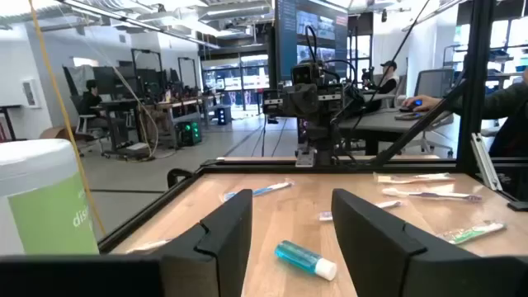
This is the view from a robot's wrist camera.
up or down, tool frame, gripper line to the small blue toothpaste tube seen at x=294, y=254, how far Answer: down 21.3 cm
Where along the depth axis is the small blue toothpaste tube seen at x=294, y=254, counting from the camera? Answer: ~38.1 cm
How far is the white cap seen at x=325, y=266 from where the fingertips are? Answer: ~28.1 cm
Would you say the small blue toothpaste tube seen at x=294, y=254 is left or right of the gripper? Answer: right
